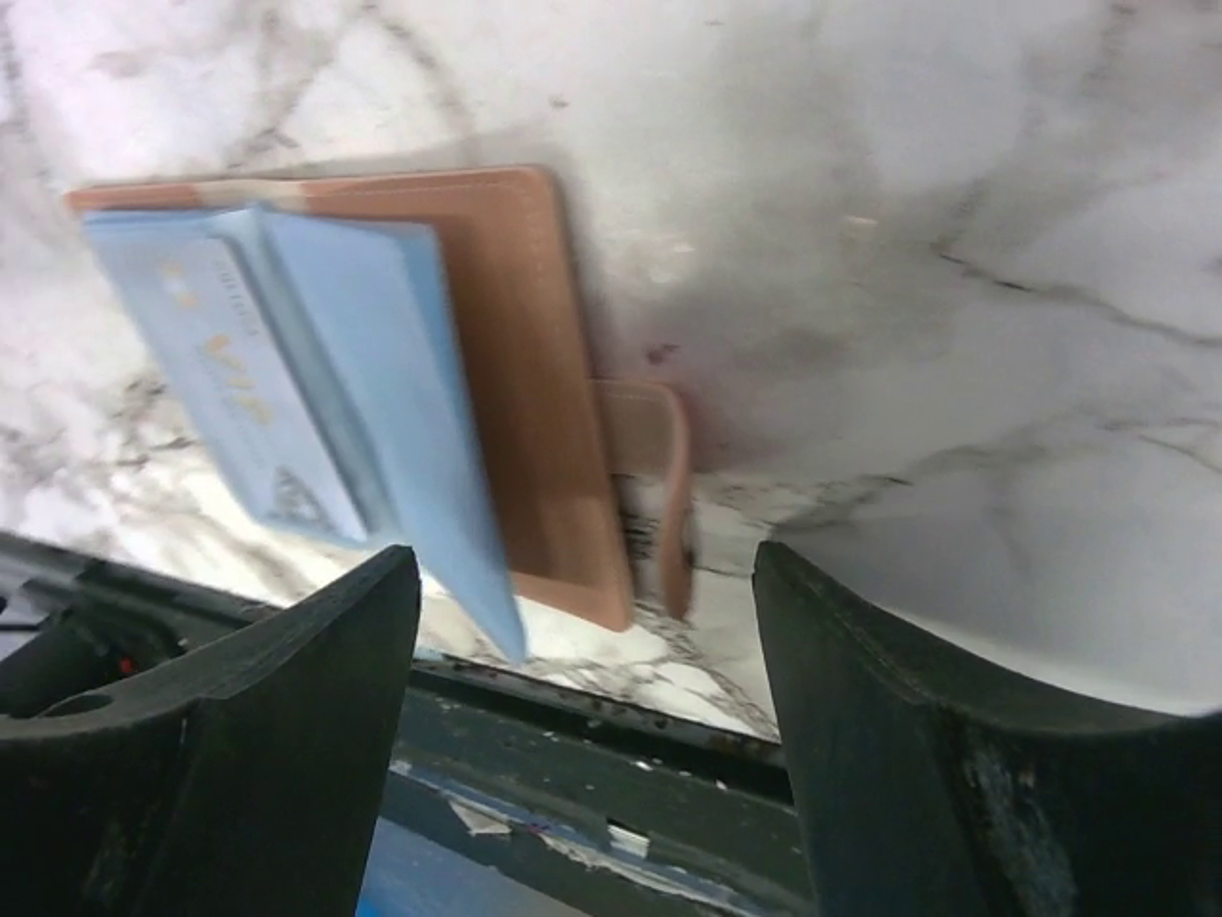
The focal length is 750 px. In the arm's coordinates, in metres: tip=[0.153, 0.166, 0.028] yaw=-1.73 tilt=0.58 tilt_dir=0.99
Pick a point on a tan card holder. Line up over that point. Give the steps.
Tan card holder: at (558, 434)
Where the gripper would land: (633, 506)
Offset right in the image ≈ -0.016 m
Offset up in the image ≈ 0.016 m
Image right, in the arm's axes = (cos(yaw), sin(yaw)) = (cos(-1.73), sin(-1.73)) = (-0.159, -0.987)
Image up, in the arm's axes = (-sin(yaw), cos(yaw)) = (0.987, -0.159)
Move = offset right × image right + offset up × image up = -0.016 × (-0.159, -0.987) + 0.016 × (0.987, -0.159) = (0.018, 0.013) m
Goal = tip + move = (0.153, 0.166) + (0.018, 0.013) = (0.171, 0.179) m
Distance to move = √(0.018² + 0.013²) = 0.022 m
Lined up before moving (within 0.02 m)? 0.022 ≥ 0.02, so no
